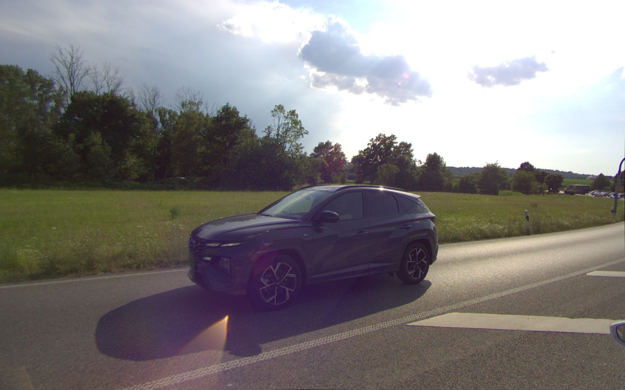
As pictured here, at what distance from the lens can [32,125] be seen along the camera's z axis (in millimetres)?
34380

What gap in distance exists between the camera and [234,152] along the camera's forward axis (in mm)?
49482

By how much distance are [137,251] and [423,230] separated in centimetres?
575

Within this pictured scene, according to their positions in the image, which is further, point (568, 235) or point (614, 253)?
point (568, 235)

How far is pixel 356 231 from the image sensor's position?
4.67 meters

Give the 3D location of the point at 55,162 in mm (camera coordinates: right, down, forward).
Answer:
(-28544, -3663, 35288)

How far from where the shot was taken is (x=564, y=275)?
20.3 ft

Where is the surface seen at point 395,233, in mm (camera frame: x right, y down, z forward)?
(1339, 578, 5309)

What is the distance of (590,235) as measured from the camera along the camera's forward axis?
1345 cm

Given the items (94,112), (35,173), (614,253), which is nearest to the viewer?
(614,253)

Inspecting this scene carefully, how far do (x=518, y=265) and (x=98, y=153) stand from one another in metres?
43.5

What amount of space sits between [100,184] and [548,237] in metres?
41.1

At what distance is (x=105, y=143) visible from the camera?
4182 cm

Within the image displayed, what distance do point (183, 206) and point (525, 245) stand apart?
14601mm

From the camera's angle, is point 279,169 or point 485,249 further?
point 279,169

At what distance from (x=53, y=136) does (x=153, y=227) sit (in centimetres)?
3560

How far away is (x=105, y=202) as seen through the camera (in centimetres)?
1741

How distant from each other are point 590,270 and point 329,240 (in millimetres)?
6074

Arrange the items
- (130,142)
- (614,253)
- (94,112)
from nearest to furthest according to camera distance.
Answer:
(614,253), (94,112), (130,142)

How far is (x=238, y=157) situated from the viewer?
47.3 meters

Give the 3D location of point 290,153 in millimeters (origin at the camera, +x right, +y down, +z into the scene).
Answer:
(-4048, -6951, 52294)

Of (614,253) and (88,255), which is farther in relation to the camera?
(614,253)

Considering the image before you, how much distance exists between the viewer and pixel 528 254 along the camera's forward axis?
843 centimetres
